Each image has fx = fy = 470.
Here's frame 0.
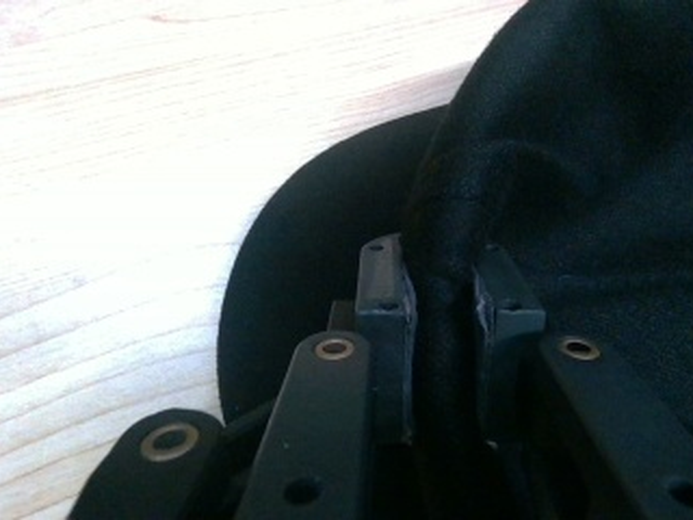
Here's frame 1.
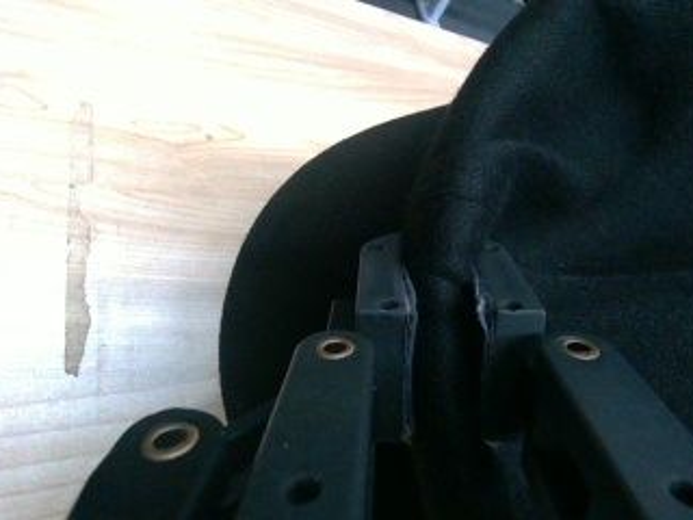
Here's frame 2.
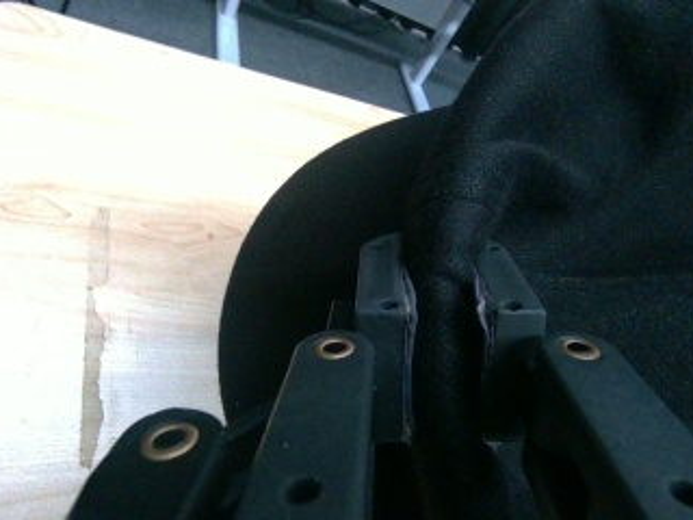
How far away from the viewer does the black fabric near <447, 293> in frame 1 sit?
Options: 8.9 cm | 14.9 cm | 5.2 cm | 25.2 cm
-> 8.9 cm
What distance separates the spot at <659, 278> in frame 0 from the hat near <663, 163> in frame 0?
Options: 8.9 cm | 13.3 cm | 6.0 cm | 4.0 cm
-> 4.0 cm
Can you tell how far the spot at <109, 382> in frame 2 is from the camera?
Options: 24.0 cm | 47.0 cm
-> 24.0 cm
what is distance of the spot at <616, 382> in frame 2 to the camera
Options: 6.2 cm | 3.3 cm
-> 6.2 cm
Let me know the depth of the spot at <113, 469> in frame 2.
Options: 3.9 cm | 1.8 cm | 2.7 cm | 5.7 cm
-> 5.7 cm
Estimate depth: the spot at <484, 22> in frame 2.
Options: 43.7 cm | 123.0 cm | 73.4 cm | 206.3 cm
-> 206.3 cm
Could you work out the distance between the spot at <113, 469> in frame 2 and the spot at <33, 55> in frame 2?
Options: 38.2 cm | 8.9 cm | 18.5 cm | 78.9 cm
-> 38.2 cm
